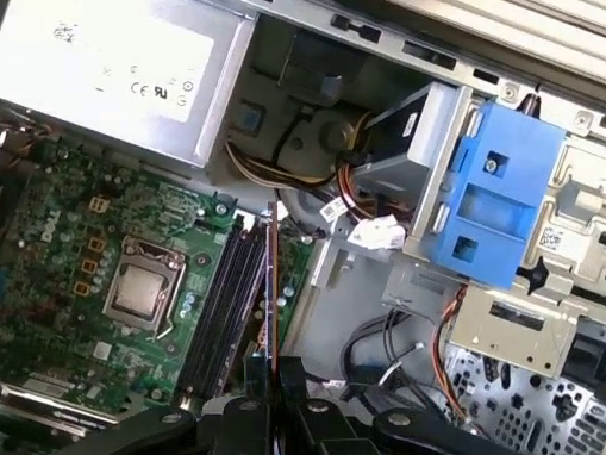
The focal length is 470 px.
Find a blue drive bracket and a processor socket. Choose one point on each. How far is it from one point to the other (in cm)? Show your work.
Blue drive bracket: at (500, 168), depth ≈ 22.6 cm
Processor socket: at (141, 299), depth ≈ 37.0 cm
Gap across the image ≈ 21.9 cm
Depth gap = 37.0 − 22.6 = 14.4 cm
Total distance = √(gap across the image² + depth gap²) = √(21.9² + 14.4²) = 26.2 cm
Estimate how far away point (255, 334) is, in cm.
36.9
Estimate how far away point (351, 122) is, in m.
0.383
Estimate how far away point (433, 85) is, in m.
0.230
